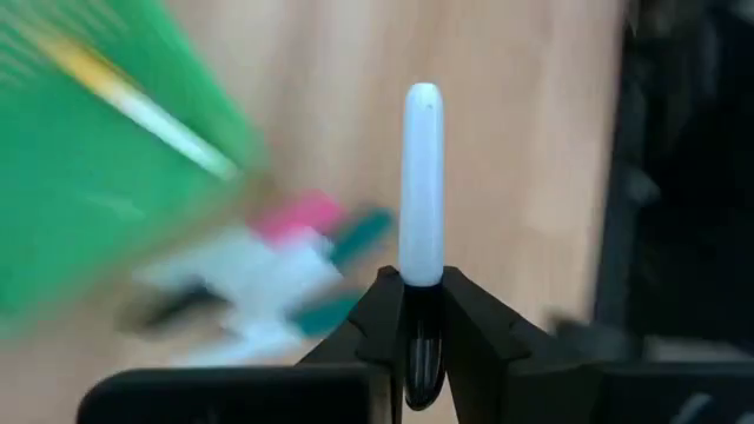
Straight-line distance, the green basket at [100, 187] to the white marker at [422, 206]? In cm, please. Roughly 15.3cm.
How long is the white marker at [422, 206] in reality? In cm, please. Roughly 5.2cm.
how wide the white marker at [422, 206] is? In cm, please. Roughly 1.0cm.
